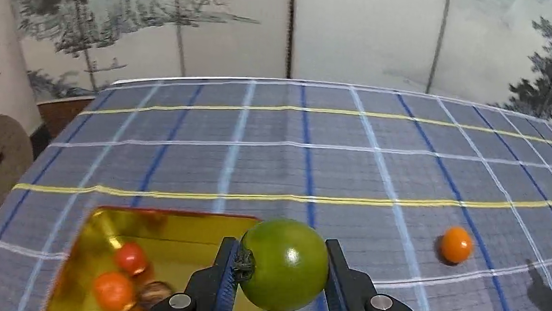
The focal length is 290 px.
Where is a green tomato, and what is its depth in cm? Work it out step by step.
Location: (285, 264)
Opposite edges: (251, 265), (328, 266)
Size in pixels = √((328 - 251)² + (266 - 265)²) = 77 px
True size ≈ 2.7 cm
Depth = focal length × true size / size in pixels = 290 × 2.7 / 77 = 10.2 cm
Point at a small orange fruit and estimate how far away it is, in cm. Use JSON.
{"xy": [457, 244], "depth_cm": 25.8}
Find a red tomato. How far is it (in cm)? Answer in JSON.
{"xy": [131, 258], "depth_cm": 23.8}
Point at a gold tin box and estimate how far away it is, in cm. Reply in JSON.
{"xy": [179, 229], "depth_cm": 26.9}
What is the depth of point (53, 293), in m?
0.173
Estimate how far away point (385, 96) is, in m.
0.576
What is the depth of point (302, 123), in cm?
47.2
